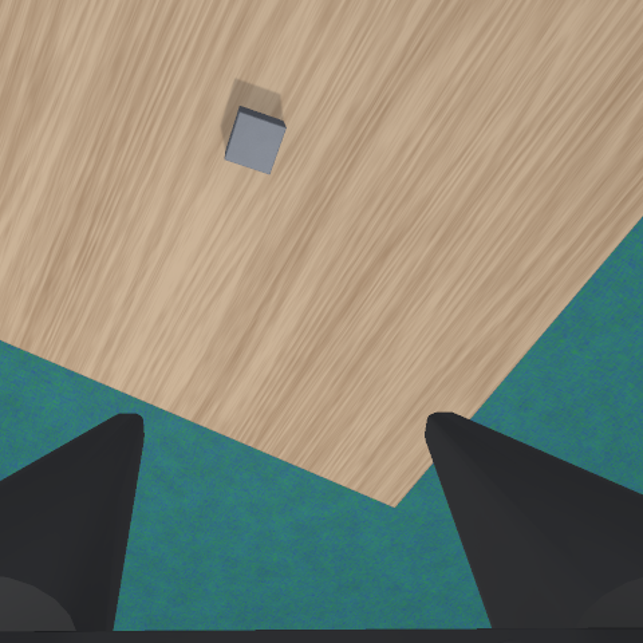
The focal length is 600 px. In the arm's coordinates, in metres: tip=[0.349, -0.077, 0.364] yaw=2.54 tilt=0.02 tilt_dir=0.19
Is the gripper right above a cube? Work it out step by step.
Cube: pixel (255, 139)
Where the gripper would land: (254, 152)
Error right in the picture ≈ 0.001 m
Error up in the picture ≈ 0.008 m
Picture right, in the arm's axes = (cos(yaw), sin(yaw)) = (cos(2.54), sin(2.54)) = (-0.824, 0.566)
Picture up, in the arm's axes = (-sin(yaw), cos(yaw)) = (-0.566, -0.824)
Move = error right × picture right + error up × picture up = 0.001 × (-0.824, 0.566) + 0.008 × (-0.566, -0.824) = (-0.005, -0.006) m
Target = tip + move = (0.349, -0.077) + (-0.005, -0.006) = (0.344, -0.083) m
Distance to move = √((-0.005)² + (-0.006)²) = 0.008 m
Lined up (within 0.02 m)? 0.008 < 0.02, so yes
